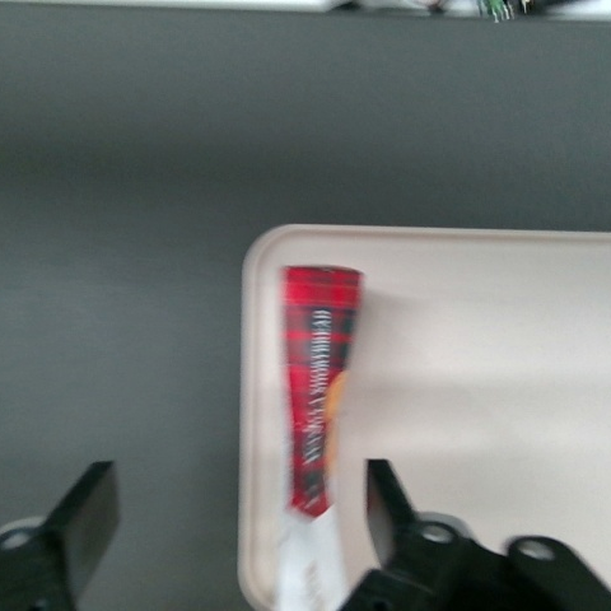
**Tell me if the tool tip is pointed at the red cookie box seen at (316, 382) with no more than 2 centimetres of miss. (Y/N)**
N

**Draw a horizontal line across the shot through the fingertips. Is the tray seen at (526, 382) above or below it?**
Above

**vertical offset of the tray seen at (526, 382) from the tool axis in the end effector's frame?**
1 inch down

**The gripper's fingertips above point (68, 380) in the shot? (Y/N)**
N

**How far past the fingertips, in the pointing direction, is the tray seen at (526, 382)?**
Roughly 7 inches

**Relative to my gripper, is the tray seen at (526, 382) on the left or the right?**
Right

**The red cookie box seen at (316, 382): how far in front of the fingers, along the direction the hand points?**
Roughly 3 inches

